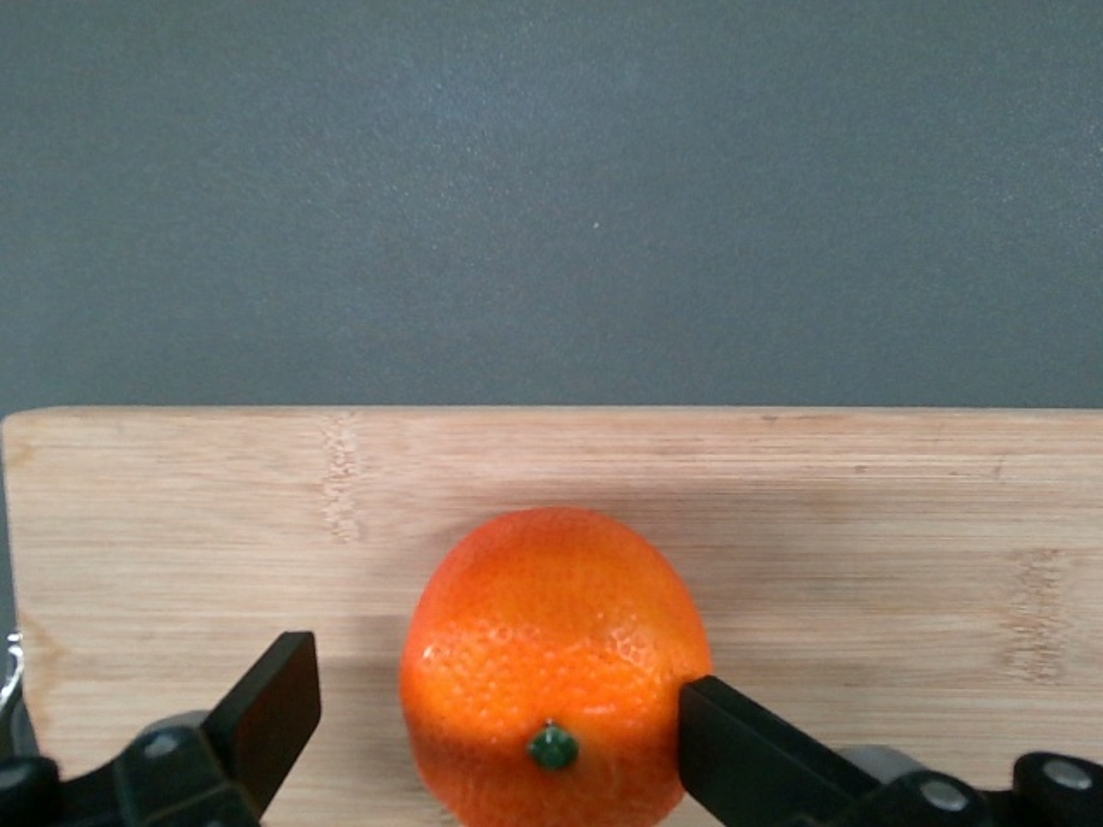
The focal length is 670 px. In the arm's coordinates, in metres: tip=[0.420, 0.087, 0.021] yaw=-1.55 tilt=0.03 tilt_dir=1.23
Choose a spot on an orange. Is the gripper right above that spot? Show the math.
Orange: at (554, 664)
Going straight down, the gripper lands at: (514, 673)
Offset right in the image ≈ 0.012 m
Offset up in the image ≈ 0.019 m
Image right, in the arm's axes = (cos(yaw), sin(yaw)) = (cos(-1.55), sin(-1.55)) = (0.021, -1.000)
Image up, in the arm's axes = (-sin(yaw), cos(yaw)) = (1.000, 0.021)
Move = offset right * image right + offset up * image up = 0.012 * (0.021, -1.000) + 0.019 * (1.000, 0.021) = (0.019, -0.012) m
Goal = tip + move = (0.420, 0.087) + (0.019, -0.012) = (0.439, 0.075) m
Distance to move = sqrt(0.019^2 + (-0.012)^2) = 0.022 m
Lined up (within 0.02 m)? 0.022 >= 0.02, so no
